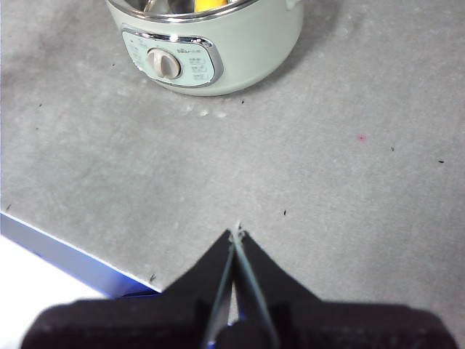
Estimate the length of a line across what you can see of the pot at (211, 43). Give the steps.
Real size ≈ 20.6 cm
Opposite edges: (126, 48), (293, 48)
Apparent size = 293 - 126 = 167 px
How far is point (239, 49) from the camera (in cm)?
36.6
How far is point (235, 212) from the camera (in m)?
0.376
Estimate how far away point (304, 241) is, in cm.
35.2
